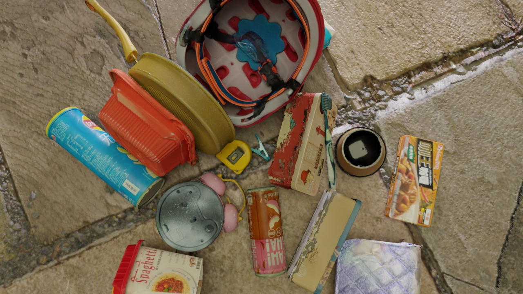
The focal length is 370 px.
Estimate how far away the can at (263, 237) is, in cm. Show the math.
Edge pixels: (261, 187), (271, 277)
Actual size across the line of sight: about 15.6 cm
Size in pixels = sqrt((271 - 261)^2 + (277 - 187)^2) = 91 px
Distance = focal length * actual size / size in pixels = 370 * 15.6 / 91 = 63.4 cm
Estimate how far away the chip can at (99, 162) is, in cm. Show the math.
Edge pixels: (54, 115), (154, 196)
Actual size across the line of sight: about 22.7 cm
Size in pixels = sqrt((154 - 54)^2 + (196 - 115)^2) = 129 px
Distance = focal length * actual size / size in pixels = 370 * 22.7 / 129 = 65.1 cm
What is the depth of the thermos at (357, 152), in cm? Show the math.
Edge pixels: (334, 151), (386, 151)
Actual size across the line of sight: about 8.7 cm
Size in pixels = 386 - 334 = 52 px
Distance = focal length * actual size / size in pixels = 370 * 8.7 / 52 = 61.9 cm
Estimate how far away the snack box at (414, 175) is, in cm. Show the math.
Edge pixels: (422, 138), (406, 222)
Actual size across the line of sight: about 15.4 cm
Size in pixels = sqrt((422 - 406)^2 + (222 - 138)^2) = 86 px
Distance = focal length * actual size / size in pixels = 370 * 15.4 / 86 = 66.3 cm
